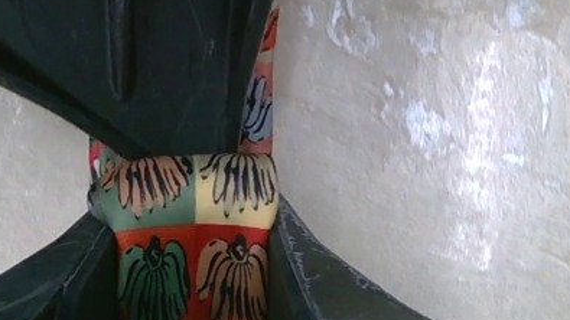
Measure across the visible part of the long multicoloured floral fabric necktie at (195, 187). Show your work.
Real span ~ 3.6 cm
Endpoints: (91, 187), (276, 187)
Apparent span = 276 - 91 = 185 px
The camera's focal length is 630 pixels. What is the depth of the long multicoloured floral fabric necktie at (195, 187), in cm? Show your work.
Depth = focal length * real span / apparent span = 630 * 3.6 / 185 = 12.3 cm
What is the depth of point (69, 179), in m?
0.160
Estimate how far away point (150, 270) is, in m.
0.119
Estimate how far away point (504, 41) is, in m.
0.161
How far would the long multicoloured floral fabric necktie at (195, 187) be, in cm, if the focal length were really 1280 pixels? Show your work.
Depth = focal length * real span / apparent span = 1280 * 3.6 / 185 = 24.9 cm
